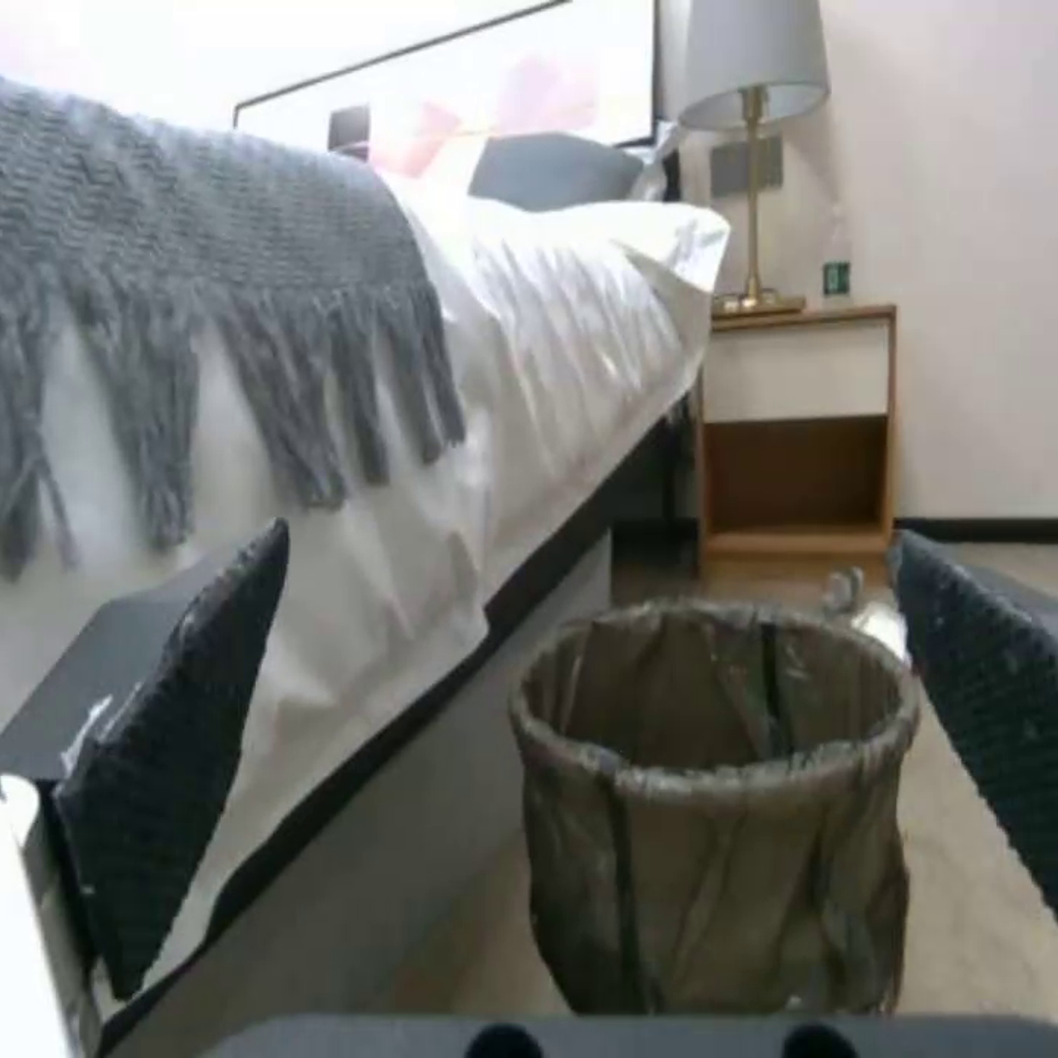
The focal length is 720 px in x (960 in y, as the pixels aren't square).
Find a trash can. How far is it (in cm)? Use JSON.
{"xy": [710, 747], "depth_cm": 56.5}
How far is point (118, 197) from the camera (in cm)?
31.0
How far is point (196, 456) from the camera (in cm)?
31.9
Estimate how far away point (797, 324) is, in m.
1.387
